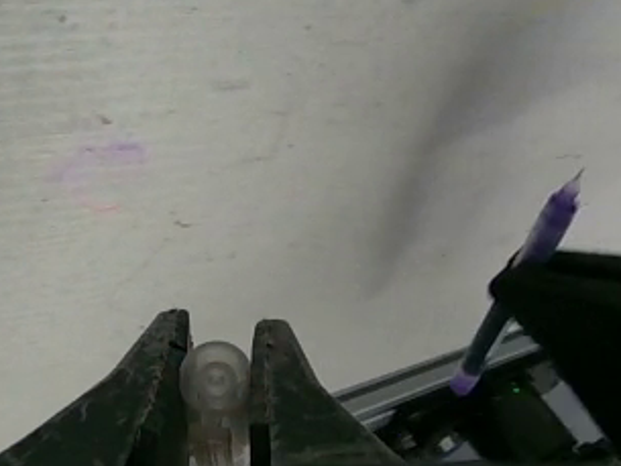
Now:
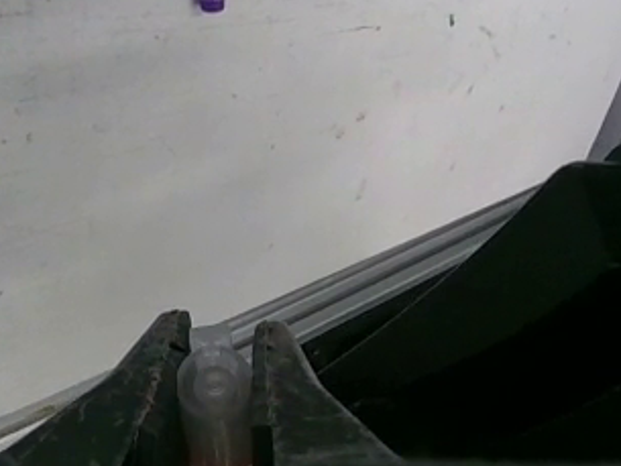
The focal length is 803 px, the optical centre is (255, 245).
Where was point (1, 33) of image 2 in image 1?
[238, 175]
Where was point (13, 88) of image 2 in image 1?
[233, 217]
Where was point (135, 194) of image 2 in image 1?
[307, 295]
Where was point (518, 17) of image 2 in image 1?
out of view
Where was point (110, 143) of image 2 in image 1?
[301, 257]
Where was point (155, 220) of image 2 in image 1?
[316, 315]
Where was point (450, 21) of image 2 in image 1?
out of view
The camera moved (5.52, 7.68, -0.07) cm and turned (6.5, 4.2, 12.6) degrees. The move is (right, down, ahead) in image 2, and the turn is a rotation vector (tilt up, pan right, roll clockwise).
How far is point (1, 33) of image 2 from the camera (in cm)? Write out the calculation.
Same point in image 1: (238, 175)
Lens distortion: small
Without the rotation = (238, 175) rotated by (-6.5, -4.2, -12.6) degrees = (175, 277)
Parallax in y = 277 - 33 = 244 px
Pixels from centre = 277 - 245 = 32 px
Depth = (focal length * move down - pixels from centre * move ahead) / parallax = (803 * 7.68 - 32 * (-0.07)) / 244 = (6167.04 - (-2.24)) / 244 = 6169.28 / 244 = 25.3 cm
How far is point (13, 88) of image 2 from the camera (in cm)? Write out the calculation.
Same point in image 1: (233, 217)
Lens distortion: small
Without the rotation = (233, 217) rotated by (-6.5, -4.2, -12.6) degrees = (179, 320)
Parallax in y = 320 - 88 = 232 px
Pixels from centre = 320 - 245 = 75 px
Depth = (focal length * move down - pixels from centre * move ahead) / parallax = (803 * 7.68 - 75 * (-0.07)) / 232 = (6167.04 - (-5.25)) / 232 = 6172.29 / 232 = 26.6 cm
